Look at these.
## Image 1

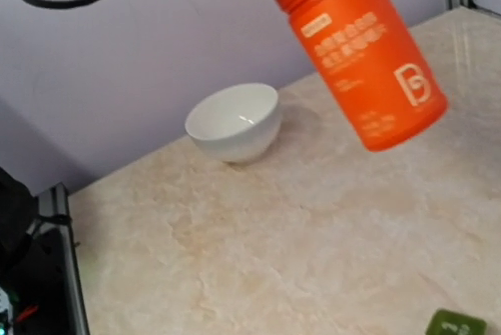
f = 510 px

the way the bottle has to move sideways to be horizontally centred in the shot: left.
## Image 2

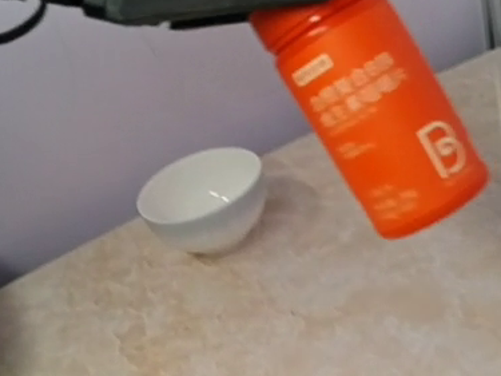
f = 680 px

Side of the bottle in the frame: right.
